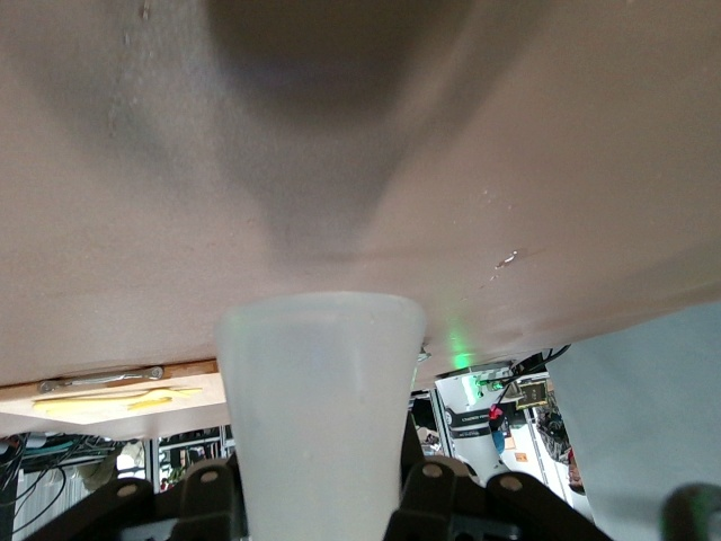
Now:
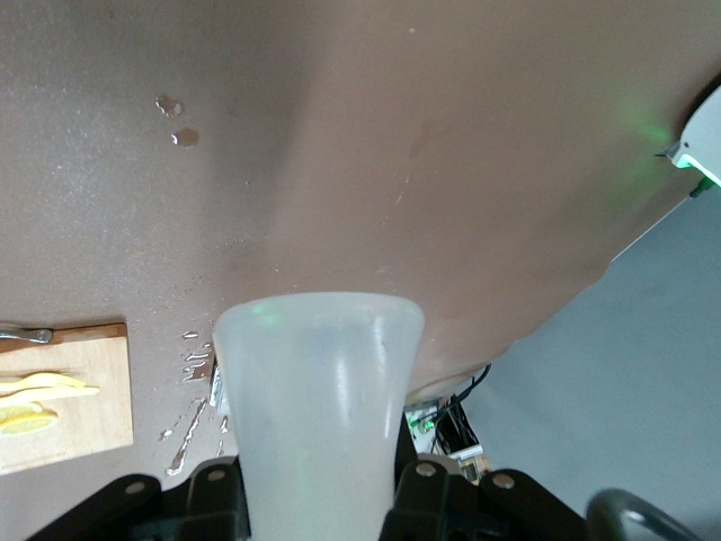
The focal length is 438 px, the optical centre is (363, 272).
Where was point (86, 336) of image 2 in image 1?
[188, 372]
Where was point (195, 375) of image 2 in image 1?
hidden
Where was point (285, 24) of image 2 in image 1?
[360, 227]
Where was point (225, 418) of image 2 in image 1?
hidden
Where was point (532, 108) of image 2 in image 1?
[652, 225]
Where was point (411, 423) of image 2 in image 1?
[480, 381]
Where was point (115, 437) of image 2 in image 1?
[216, 400]
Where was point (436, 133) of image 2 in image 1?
[527, 253]
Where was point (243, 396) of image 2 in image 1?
moved
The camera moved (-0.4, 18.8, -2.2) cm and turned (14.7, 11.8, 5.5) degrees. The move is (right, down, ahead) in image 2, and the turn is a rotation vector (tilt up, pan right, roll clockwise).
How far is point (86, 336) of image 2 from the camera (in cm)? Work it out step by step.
In image 1: (188, 372)
Lens distortion: small
Without the rotation = (188, 372) rotated by (-14.7, -11.8, -5.5) degrees = (63, 548)
Disparity in y = 548 - 336 = 212 px
Pixels from centre = 548 - 272 = 276 px
Depth = (focal length * move down - pixels from centre * move ahead) / disparity = (438 * 18.8 - 276 * (-2.2)) / 212 = (8234.4 - (-607.2)) / 212 = 8841.6 / 212 = 41.7 cm
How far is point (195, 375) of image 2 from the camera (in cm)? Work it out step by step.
In image 1: hidden, so can't triangulate
Depth ~ 59.5 cm
